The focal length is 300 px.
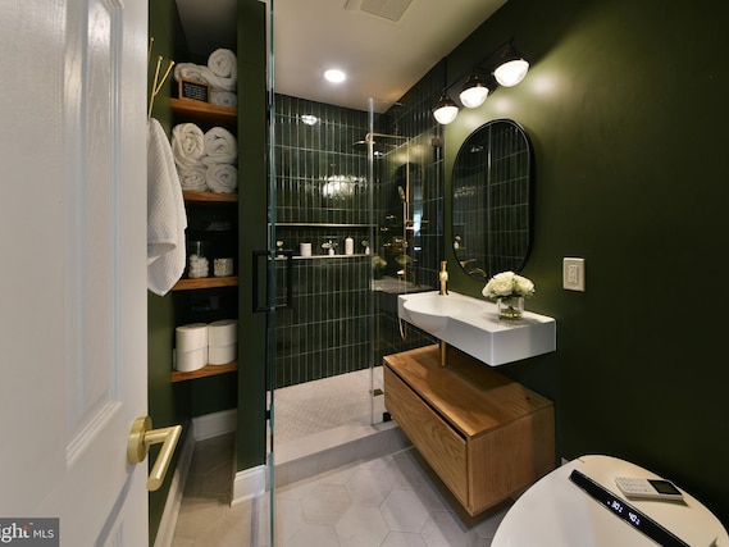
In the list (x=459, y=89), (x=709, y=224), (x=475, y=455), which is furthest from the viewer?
(x=459, y=89)

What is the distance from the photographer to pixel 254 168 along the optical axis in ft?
5.14

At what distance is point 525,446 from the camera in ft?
4.24

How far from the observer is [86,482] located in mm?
398

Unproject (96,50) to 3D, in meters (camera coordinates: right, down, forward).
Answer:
(-0.39, -0.32, 0.46)

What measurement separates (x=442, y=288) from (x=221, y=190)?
1467 mm

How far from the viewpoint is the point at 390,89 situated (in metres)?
2.39

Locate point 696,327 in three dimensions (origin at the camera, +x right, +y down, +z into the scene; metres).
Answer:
(1.07, 0.17, 0.90)

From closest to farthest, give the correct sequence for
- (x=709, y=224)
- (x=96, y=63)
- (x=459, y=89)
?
(x=96, y=63) → (x=709, y=224) → (x=459, y=89)

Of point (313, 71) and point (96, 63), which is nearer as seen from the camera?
point (96, 63)

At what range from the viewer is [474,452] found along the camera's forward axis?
119 centimetres

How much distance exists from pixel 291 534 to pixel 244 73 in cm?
225

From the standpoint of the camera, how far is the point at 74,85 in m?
0.39

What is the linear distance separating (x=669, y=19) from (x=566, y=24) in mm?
414

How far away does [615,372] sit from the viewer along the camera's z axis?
1.12 m

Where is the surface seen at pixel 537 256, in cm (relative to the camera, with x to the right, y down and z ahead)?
(87, -8, 144)

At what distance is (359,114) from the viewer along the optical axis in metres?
2.81

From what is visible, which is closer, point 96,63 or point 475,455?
point 96,63

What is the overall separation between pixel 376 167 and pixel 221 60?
1.19m

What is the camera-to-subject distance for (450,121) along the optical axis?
6.34 feet

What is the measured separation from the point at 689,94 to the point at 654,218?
0.39 meters

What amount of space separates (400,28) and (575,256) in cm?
161

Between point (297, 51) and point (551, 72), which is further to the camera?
point (297, 51)
